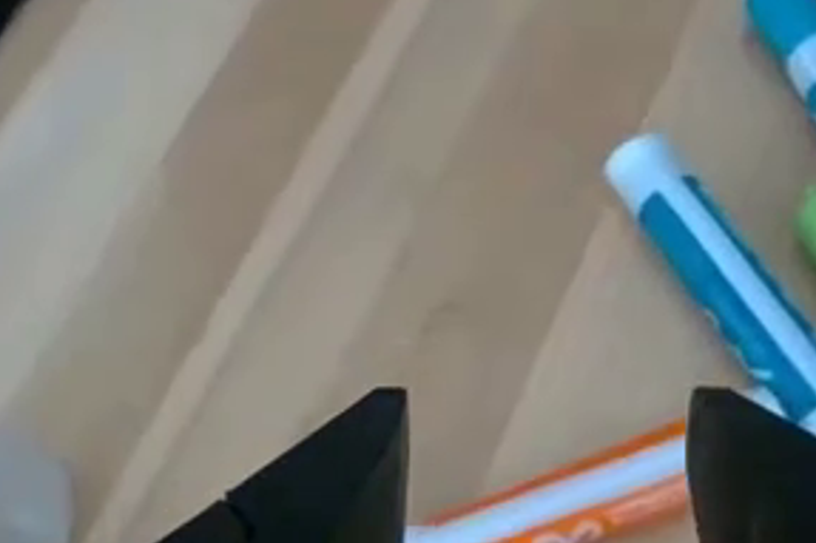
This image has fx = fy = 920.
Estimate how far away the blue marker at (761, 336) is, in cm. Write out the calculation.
True span ≈ 1.6 cm
Endpoints: (738, 355), (794, 311)
Span in pixels = √((794 - 738)² + (355 - 311)²) = 71 px
Depth = focal length × true span / span in pixels = 920 × 1.6 / 71 = 20.7 cm
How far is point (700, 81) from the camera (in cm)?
26.1
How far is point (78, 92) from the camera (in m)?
0.320
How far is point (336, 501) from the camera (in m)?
0.075
